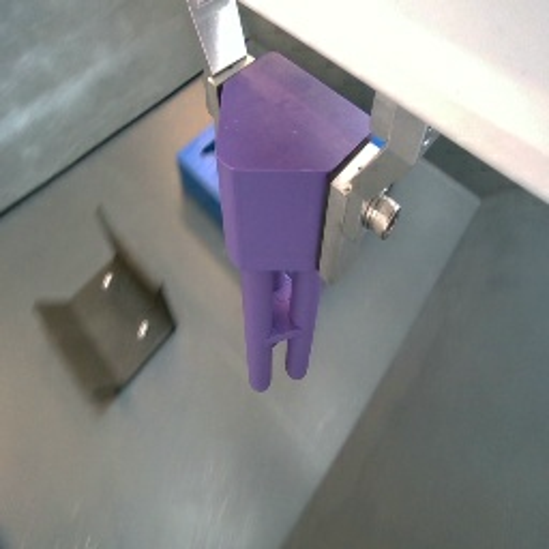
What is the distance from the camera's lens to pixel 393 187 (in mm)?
509

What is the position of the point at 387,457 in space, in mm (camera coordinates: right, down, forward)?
(108, 125, 301)

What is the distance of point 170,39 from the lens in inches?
23.28

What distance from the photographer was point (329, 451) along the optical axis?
34.9cm

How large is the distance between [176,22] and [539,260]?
0.609m

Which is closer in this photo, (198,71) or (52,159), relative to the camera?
(52,159)

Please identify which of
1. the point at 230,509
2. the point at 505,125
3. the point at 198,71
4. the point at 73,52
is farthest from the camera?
the point at 198,71

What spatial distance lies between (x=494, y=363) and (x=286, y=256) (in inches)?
10.48

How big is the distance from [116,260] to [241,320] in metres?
0.175

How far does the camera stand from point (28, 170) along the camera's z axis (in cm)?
48.8

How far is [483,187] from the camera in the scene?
49.0 centimetres

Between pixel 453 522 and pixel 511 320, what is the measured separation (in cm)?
16.5

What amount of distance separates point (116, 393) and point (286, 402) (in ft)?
0.621

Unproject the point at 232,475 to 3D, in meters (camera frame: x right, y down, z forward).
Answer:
(-0.036, 0.153, 0.339)

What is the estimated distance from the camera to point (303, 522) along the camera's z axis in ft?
1.015

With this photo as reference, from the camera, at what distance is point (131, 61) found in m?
0.558

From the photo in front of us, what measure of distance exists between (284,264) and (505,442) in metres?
0.228

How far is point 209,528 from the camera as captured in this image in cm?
31.9

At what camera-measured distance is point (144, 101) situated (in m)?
0.570

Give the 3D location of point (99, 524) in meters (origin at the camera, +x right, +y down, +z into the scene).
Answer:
(-0.162, 0.181, 0.319)

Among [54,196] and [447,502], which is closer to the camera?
[447,502]

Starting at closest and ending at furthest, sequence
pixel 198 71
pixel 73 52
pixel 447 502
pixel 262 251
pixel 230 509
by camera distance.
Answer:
1. pixel 262 251
2. pixel 447 502
3. pixel 230 509
4. pixel 73 52
5. pixel 198 71

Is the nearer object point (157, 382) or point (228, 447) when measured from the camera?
point (228, 447)
